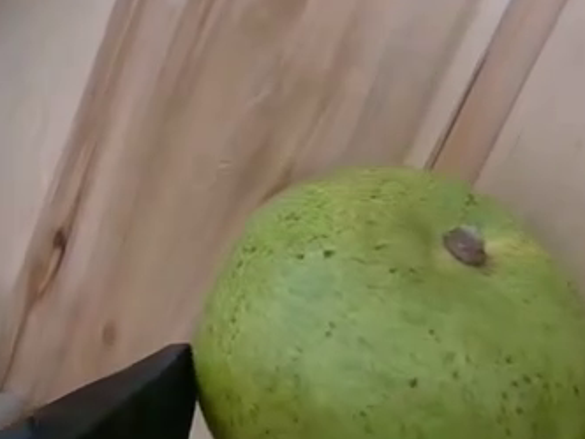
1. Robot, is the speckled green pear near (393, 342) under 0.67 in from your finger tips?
No.
